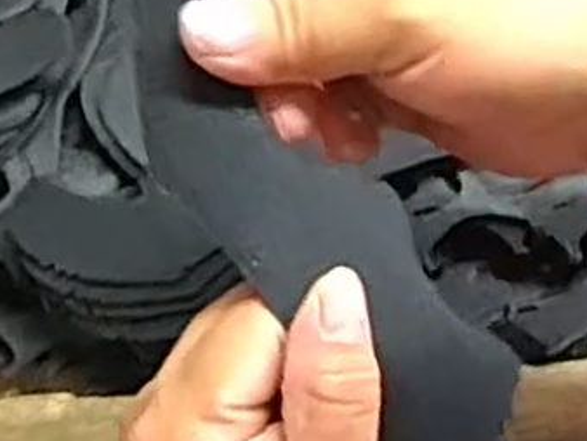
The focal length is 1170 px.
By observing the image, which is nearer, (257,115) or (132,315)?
(257,115)

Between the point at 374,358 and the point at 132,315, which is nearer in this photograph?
the point at 374,358

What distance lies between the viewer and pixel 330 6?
11.61 inches

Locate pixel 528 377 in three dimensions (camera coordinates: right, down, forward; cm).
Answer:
(9.3, 6.2, 45.7)

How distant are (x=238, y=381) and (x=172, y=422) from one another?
0.019 metres

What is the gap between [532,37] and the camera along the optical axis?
29.4 centimetres

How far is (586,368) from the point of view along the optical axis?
0.454 meters

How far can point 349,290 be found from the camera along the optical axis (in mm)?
292

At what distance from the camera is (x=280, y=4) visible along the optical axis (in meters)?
0.299

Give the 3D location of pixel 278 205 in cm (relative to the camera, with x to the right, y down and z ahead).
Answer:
(-0.4, -0.4, 30.7)

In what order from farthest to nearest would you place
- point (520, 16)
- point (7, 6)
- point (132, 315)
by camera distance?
point (7, 6)
point (132, 315)
point (520, 16)

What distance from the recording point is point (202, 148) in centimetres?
30.5

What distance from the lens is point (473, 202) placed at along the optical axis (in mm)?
459

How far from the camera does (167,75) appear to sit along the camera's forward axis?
303 millimetres

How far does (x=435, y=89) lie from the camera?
0.300m

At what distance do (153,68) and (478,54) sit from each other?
8.2 centimetres

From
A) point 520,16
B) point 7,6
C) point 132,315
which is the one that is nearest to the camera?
point 520,16

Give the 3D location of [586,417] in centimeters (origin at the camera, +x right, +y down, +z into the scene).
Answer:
(11.4, 7.7, 44.6)

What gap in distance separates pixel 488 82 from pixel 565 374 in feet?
0.630

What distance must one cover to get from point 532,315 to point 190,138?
213mm

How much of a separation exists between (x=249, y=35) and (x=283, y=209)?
4.5 centimetres

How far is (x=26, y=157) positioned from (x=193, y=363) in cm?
21.6
